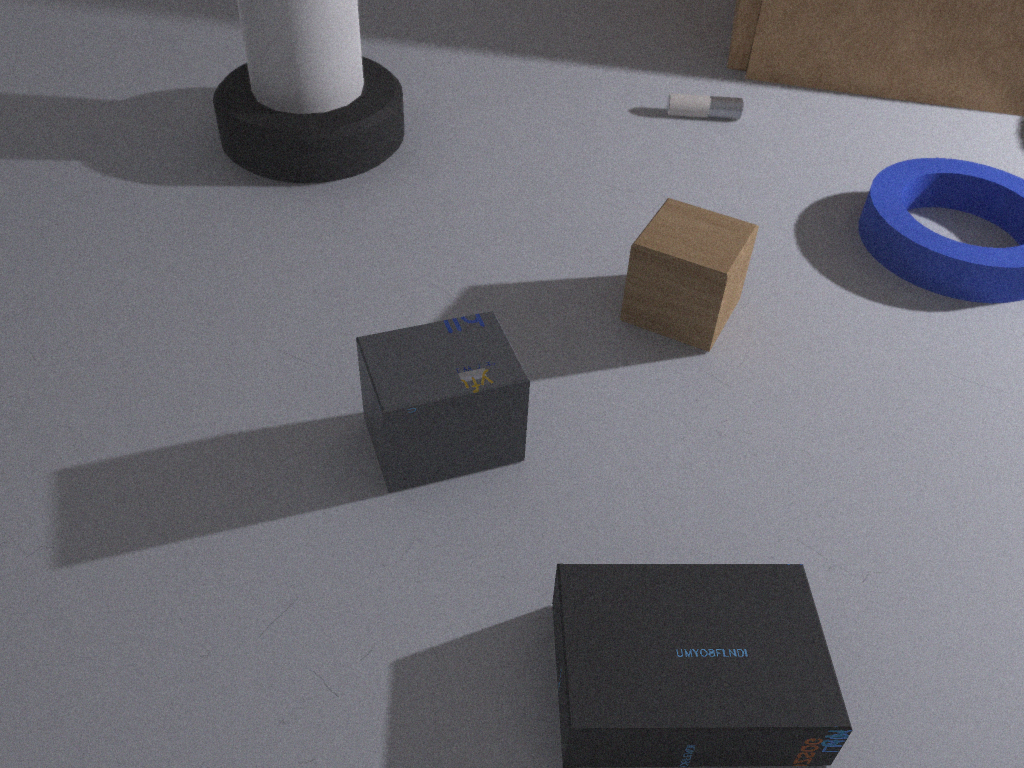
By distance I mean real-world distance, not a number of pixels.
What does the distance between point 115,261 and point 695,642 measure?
0.366 meters

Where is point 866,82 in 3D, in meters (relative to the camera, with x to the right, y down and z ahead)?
(0.255, -0.217, 0.673)

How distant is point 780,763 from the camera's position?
0.315 metres

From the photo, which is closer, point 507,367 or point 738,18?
point 507,367

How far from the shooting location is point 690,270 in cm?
44.3

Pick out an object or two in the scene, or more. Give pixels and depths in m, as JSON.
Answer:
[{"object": "box", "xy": [693, 667], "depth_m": 0.312}]

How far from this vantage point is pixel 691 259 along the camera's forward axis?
443 mm

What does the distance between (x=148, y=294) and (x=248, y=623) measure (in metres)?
0.212

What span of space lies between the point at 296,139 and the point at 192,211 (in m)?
0.073

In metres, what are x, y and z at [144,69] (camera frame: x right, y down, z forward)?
(-0.261, -0.224, 0.666)

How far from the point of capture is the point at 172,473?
0.400 meters

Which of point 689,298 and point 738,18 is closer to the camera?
point 689,298

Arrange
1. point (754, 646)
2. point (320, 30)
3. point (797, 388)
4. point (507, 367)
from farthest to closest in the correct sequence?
point (320, 30), point (797, 388), point (507, 367), point (754, 646)

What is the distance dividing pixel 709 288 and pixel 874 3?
32.5 centimetres

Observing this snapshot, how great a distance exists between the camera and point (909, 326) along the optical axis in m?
0.490

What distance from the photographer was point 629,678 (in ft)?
1.012

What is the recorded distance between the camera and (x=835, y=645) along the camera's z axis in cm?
35.2

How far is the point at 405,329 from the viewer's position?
39.6 centimetres
